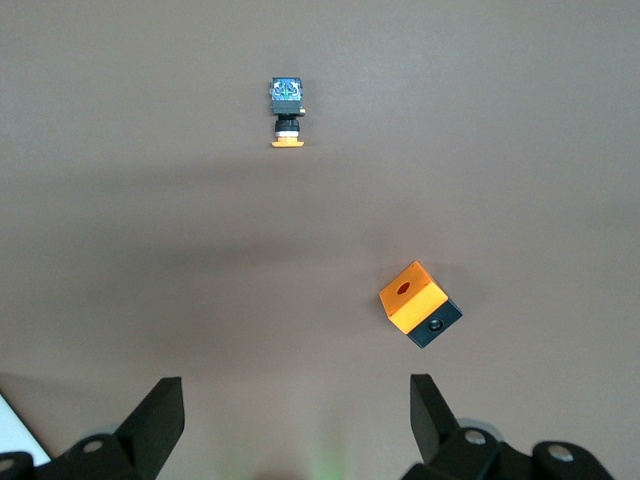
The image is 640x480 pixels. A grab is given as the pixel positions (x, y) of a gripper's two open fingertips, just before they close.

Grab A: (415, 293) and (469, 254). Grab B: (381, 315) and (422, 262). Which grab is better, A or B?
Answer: B

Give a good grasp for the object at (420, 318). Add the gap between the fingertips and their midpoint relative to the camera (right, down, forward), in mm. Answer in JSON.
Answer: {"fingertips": [[384, 316], [437, 275]], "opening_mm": 87, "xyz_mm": [116, 72, 506]}

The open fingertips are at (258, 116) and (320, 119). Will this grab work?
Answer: Yes

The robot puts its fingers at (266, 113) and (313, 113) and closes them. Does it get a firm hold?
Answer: Yes

